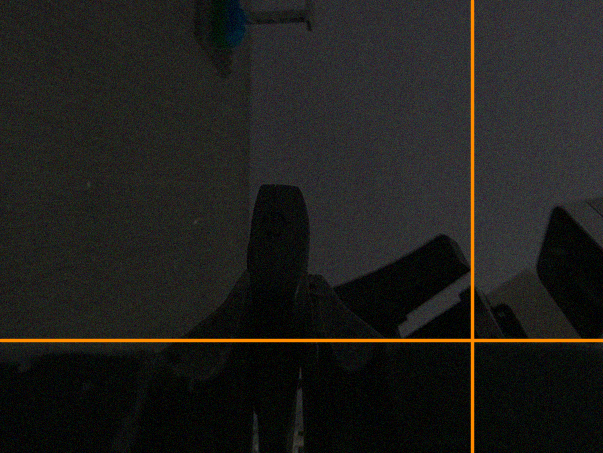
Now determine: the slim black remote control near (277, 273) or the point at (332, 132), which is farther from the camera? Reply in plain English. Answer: From the camera's viewpoint, the farther of the slim black remote control near (277, 273) and the point at (332, 132) is the point at (332, 132).
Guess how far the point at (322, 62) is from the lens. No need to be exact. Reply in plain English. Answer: Along the camera's viewing axis, the point at (322, 62) is 830 millimetres out.
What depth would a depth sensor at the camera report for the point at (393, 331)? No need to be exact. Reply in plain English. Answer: The camera depth at the point at (393, 331) is 204 millimetres.
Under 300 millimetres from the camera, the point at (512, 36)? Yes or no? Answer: no
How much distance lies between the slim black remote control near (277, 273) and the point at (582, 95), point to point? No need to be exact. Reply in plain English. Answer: The direct distance between the slim black remote control near (277, 273) and the point at (582, 95) works out to 907 millimetres.
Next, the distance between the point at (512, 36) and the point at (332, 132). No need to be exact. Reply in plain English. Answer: distance from the point at (512, 36) to the point at (332, 132) is roughly 383 millimetres
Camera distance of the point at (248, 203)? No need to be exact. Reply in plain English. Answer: The z-distance from the camera to the point at (248, 203) is 833 millimetres.
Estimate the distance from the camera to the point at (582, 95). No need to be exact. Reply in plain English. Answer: The range from the camera to the point at (582, 95) is 775 millimetres.
